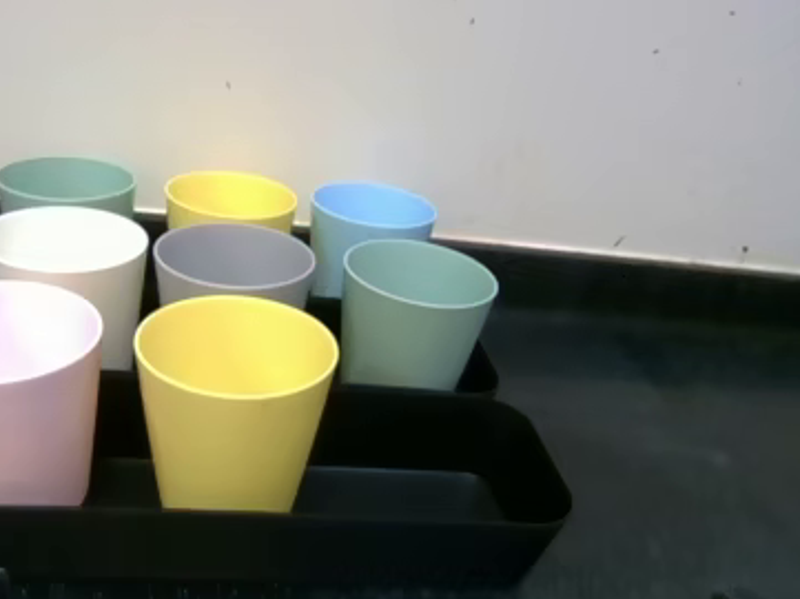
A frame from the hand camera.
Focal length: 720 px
The yellow cup seen at (236, 353): how wide? I need it in cm.
Answer: It measures about 6.6 cm.
